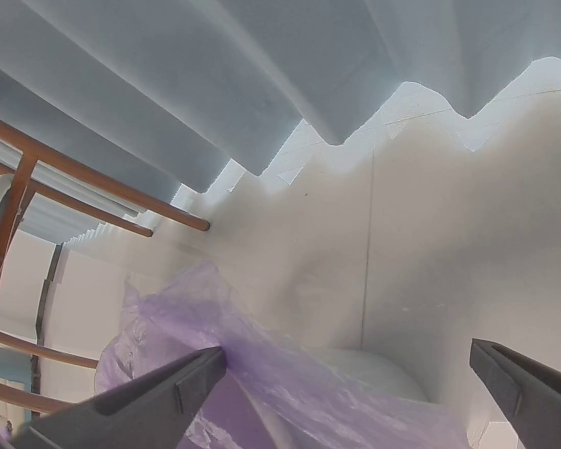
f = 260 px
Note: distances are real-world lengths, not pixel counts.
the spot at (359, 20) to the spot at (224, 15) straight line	16.5 cm.
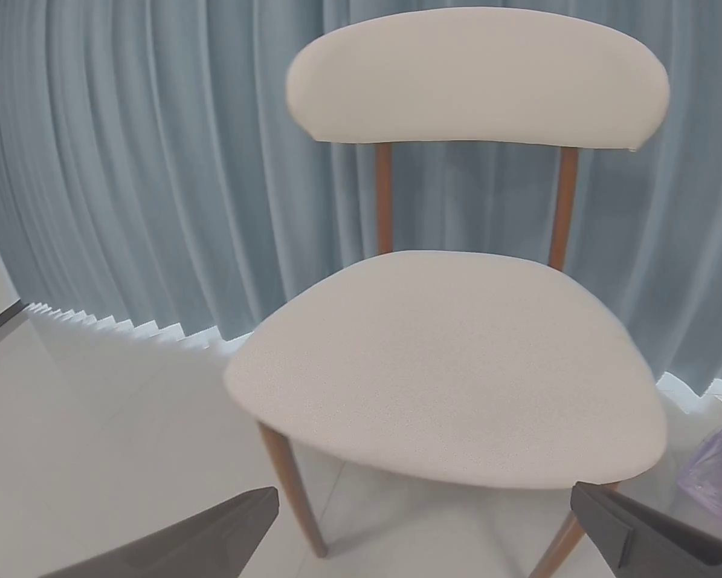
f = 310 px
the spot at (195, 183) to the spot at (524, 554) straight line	128.9 cm.
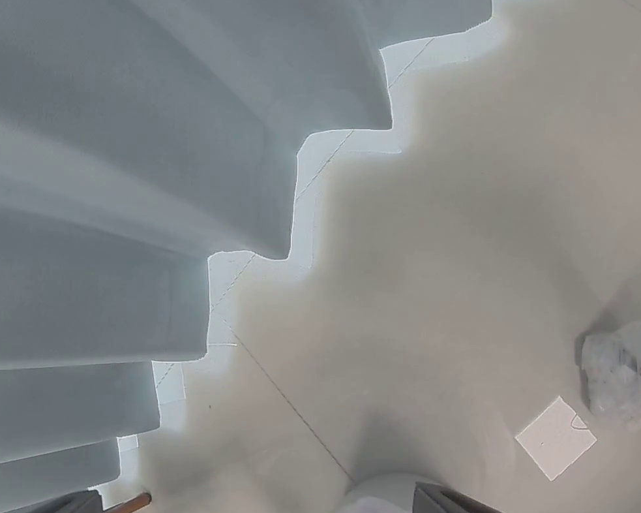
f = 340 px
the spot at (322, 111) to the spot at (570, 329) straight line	38.1 cm.
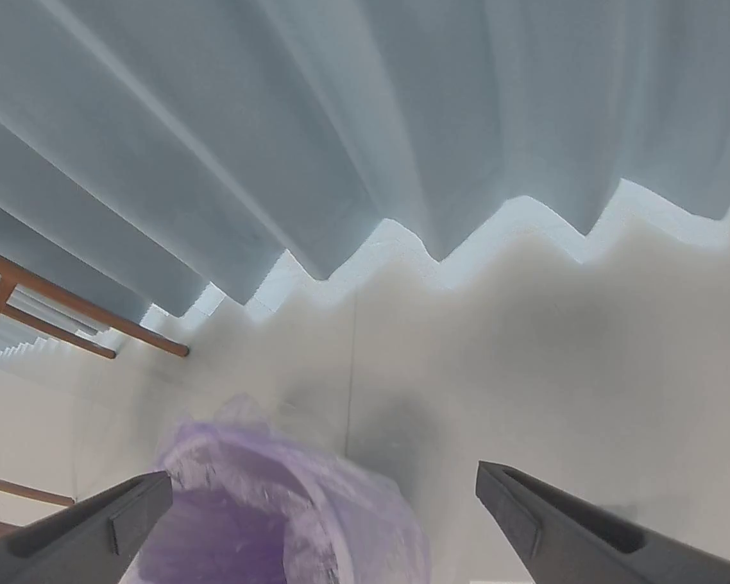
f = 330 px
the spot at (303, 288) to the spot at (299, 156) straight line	27.3 cm.
